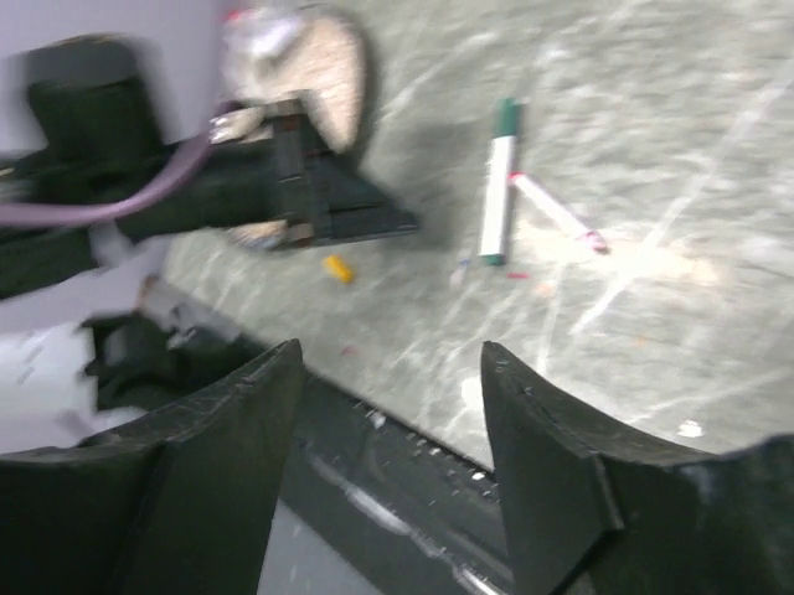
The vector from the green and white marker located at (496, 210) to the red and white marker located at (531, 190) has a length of 3 centimetres.
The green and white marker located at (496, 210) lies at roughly 34 centimetres from the camera.
